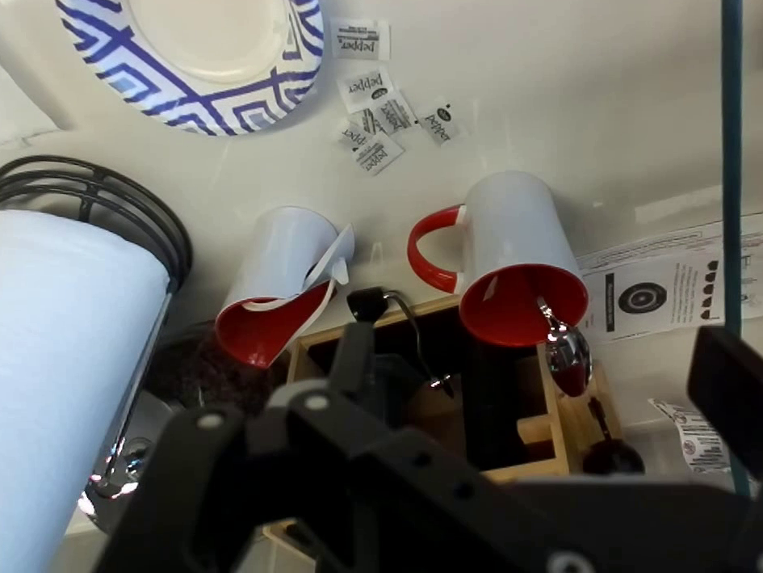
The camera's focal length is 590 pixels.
For the slowest grab of the mug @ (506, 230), should the gripper parked at the right or left edge of the picture be used? left
If this photo were flipped top-to-bottom, on which side of centre would the mug be: right or left? right
